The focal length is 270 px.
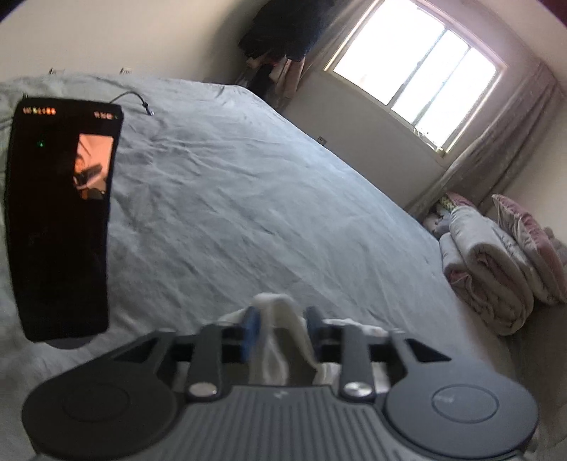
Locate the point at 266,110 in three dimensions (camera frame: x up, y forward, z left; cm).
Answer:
(70.3, 120.9, 6.9)

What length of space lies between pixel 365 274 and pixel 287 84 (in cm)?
203.4

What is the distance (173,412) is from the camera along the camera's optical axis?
5.0 centimetres

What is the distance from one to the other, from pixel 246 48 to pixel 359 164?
1.401 metres

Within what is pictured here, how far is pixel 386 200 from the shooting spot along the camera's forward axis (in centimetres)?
119.3

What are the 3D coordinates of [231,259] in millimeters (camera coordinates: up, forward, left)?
(-12, 339, 64)

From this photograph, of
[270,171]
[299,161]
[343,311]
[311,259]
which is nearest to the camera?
[343,311]

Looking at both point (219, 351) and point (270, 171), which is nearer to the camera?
point (219, 351)

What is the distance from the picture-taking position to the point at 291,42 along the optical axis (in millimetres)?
1590

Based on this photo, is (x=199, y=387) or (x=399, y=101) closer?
(x=199, y=387)

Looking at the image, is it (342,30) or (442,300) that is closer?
(442,300)

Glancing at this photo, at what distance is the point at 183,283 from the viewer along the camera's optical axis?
0.270 metres

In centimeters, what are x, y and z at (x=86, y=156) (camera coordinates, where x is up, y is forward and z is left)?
(5.3, 11.3, 11.0)

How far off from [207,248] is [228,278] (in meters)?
0.050

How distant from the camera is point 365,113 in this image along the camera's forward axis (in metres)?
1.983

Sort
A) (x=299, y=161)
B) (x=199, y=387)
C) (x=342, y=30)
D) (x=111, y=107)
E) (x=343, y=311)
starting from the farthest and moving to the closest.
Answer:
(x=342, y=30)
(x=299, y=161)
(x=343, y=311)
(x=111, y=107)
(x=199, y=387)

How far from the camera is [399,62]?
1751 millimetres

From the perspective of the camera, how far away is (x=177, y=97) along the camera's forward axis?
2.331ft

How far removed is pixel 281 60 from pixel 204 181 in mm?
1934

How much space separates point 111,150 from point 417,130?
247.1 cm

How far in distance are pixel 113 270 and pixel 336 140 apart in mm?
2257

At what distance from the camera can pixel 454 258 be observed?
2.974 feet

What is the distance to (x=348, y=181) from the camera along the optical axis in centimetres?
100.8
